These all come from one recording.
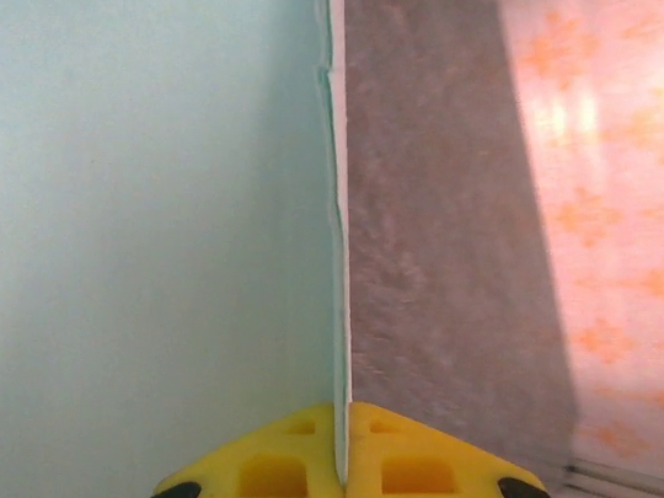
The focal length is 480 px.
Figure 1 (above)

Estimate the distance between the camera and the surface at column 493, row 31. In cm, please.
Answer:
The camera is 35.2 centimeters from the surface at column 493, row 31.
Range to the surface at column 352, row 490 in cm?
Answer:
Roughly 6.2 centimeters from the viewpoint.
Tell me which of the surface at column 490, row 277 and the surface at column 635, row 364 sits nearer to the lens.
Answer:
The surface at column 490, row 277 is closer.
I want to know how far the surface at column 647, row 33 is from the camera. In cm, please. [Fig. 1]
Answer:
It's roughly 32.1 centimeters from the lens.
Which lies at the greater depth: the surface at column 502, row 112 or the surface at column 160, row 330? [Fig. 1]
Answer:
The surface at column 502, row 112, by depth.
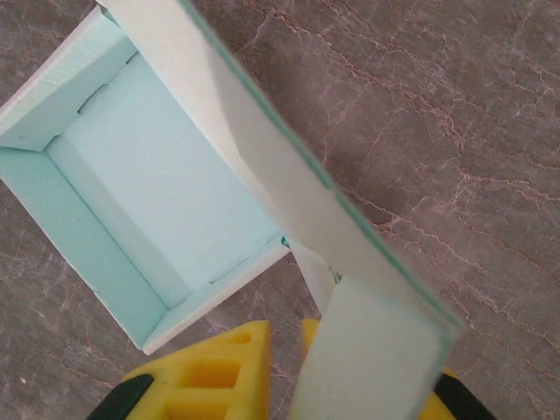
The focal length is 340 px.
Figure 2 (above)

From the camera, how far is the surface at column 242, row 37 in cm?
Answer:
The depth is 20.1 centimeters.
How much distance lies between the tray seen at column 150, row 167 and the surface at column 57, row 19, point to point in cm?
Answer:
I get 11.6 centimeters.
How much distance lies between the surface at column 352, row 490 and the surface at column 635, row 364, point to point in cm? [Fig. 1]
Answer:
That's roughly 50.9 centimeters.
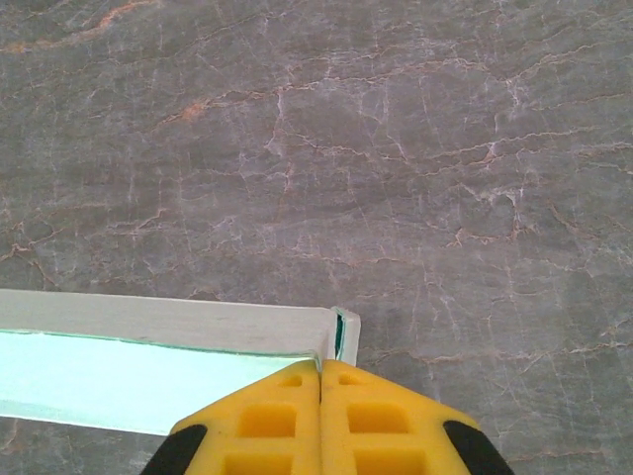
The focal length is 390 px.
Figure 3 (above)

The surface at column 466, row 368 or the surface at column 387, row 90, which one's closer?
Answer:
It looks like the surface at column 466, row 368 is nearer.
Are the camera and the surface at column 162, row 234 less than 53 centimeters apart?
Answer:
yes
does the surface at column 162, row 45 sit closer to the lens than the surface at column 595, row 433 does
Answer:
no
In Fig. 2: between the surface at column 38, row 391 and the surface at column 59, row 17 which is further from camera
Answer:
That's the surface at column 38, row 391.
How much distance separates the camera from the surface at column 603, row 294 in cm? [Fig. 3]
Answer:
20.5 centimeters.
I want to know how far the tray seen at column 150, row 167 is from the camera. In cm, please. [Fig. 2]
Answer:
It's roughly 21.3 centimeters from the lens.
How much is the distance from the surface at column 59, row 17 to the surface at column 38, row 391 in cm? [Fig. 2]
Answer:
Close to 26.5 centimeters.
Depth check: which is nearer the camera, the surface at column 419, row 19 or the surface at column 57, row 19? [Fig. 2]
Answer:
The surface at column 419, row 19 is nearer the lens.
